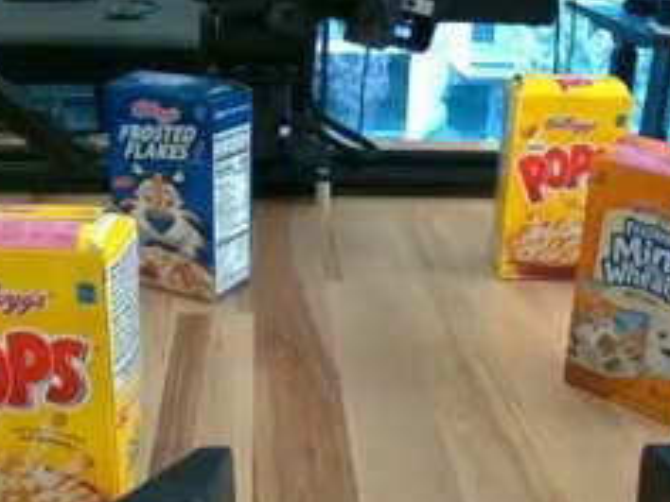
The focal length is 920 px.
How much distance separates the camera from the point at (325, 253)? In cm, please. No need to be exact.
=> 64
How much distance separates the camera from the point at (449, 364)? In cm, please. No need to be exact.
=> 49
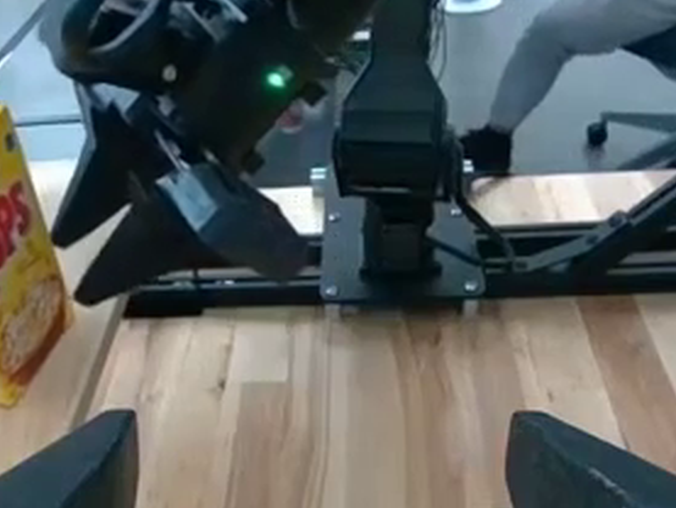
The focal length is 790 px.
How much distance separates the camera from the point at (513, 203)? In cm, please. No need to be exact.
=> 75
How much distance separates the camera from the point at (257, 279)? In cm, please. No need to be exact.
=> 66
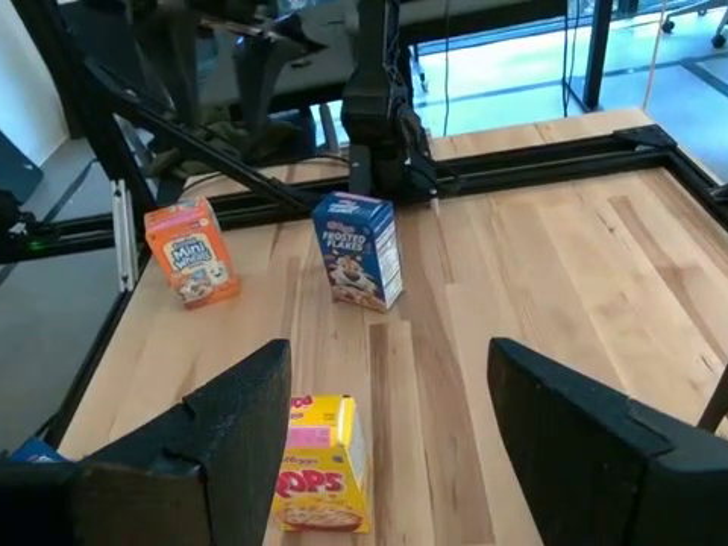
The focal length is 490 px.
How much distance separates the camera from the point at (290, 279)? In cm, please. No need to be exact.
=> 62
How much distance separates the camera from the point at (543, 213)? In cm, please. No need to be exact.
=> 64
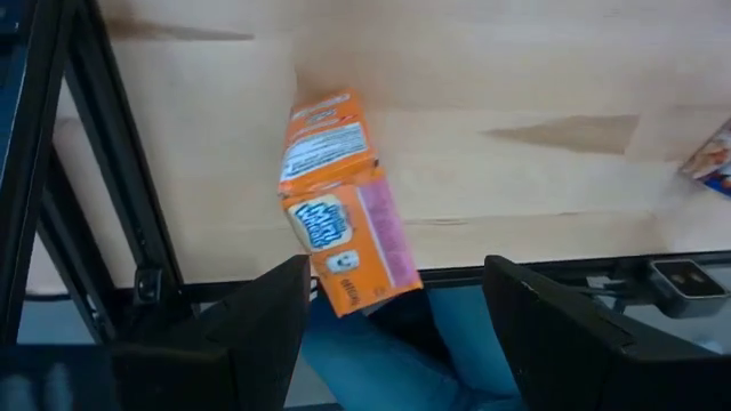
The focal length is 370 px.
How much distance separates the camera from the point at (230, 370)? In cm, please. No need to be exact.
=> 6
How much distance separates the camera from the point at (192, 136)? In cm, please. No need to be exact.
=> 25
